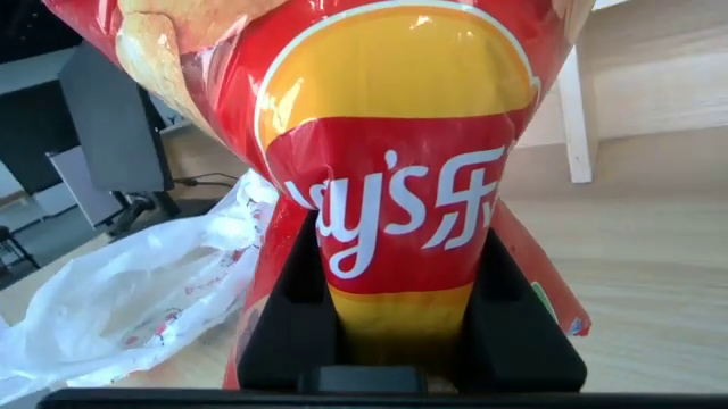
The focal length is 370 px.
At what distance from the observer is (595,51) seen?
407mm

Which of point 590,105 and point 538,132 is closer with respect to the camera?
point 590,105

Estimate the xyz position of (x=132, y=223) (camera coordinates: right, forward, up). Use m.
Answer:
(-0.546, 0.870, -0.047)

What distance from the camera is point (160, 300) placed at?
47.7 cm

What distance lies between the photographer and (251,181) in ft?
1.654

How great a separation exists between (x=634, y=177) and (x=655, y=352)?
207 mm

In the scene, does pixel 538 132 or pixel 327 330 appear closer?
pixel 327 330

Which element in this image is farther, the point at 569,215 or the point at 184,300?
the point at 184,300

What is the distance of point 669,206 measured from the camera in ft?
0.992

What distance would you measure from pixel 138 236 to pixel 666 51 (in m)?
0.654

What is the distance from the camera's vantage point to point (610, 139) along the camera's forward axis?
0.437 meters

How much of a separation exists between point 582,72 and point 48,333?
606 mm

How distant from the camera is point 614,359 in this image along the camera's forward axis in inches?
8.30

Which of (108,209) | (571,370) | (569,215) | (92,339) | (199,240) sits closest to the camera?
(571,370)

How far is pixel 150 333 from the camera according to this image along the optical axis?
416 mm

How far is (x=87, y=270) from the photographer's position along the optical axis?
0.451m

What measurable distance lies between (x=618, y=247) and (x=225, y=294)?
343 millimetres

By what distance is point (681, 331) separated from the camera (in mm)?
211

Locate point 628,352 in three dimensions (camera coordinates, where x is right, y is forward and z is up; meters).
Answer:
(0.152, 0.211, -0.086)

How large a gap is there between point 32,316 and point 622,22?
27.13 inches

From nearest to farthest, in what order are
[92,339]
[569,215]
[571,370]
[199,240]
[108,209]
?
[571,370]
[569,215]
[92,339]
[199,240]
[108,209]

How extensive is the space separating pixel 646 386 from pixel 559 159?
0.296 m

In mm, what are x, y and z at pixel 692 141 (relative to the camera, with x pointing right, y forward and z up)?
(330, 370, 63)
